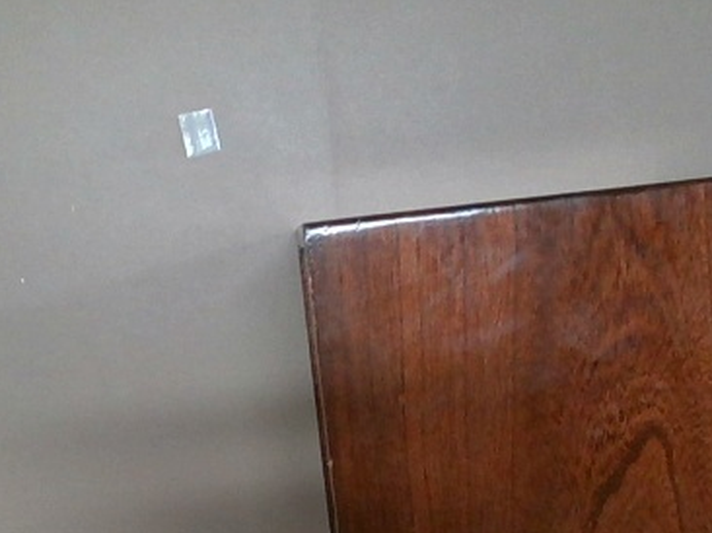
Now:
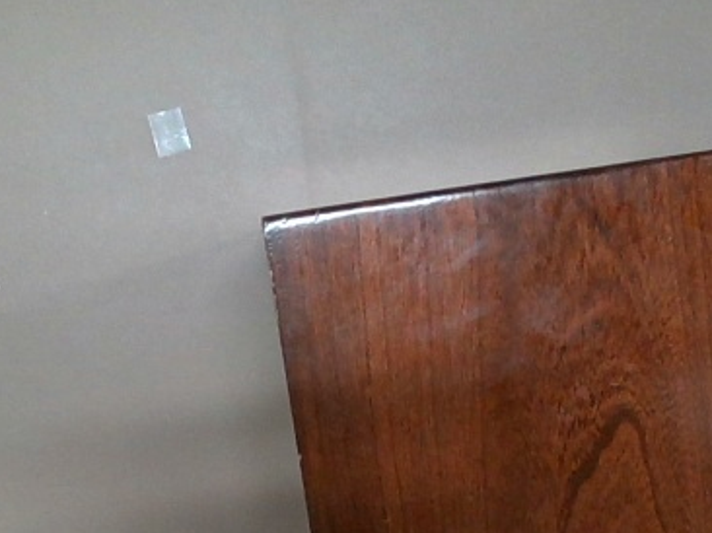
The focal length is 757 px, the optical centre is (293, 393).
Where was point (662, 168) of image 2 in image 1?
[700, 189]
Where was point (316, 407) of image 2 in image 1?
[349, 414]
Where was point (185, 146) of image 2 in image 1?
[215, 147]
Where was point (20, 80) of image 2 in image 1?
[53, 76]
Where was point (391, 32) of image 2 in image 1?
[424, 40]
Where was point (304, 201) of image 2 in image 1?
[332, 206]
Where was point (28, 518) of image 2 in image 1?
[44, 512]
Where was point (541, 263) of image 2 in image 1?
[577, 279]
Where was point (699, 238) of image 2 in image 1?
out of view
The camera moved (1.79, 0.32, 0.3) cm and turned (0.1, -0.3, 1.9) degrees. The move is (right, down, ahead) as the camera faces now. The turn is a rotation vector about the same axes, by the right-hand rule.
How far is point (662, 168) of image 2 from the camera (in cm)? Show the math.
Match in image 1: (700, 189)
Lens distortion: small
With the camera's turn undone = (700, 189) rotated by (-0.1, 0.3, -1.9) degrees = (698, 176)
Parallax in x = 698 - 662 = 36 px
Pixels from centre = 698 - 293 = 405 px
Depth = (focal length * move right - pixels from centre * move ahead) / parallax = (757 * 1.79 - 405 * 0.3) / 36 = (1355.03 - 121.5) / 36 = 1233.53 / 36 = 34.3 cm
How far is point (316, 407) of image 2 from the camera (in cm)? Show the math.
Match in image 1: (349, 414)
Lens distortion: small
With the camera's turn undone = (349, 414) rotated by (-0.1, 0.3, -1.9) degrees = (354, 413)
Parallax in x = 354 - 316 = 38 px
Pixels from centre = 354 - 293 = 61 px
Depth = (focal length * move right - pixels from centre * move ahead) / parallax = (757 * 1.79 - 61 * 0.3) / 38 = (1355.03 - 18.3) / 38 = 1336.73 / 38 = 35.2 cm
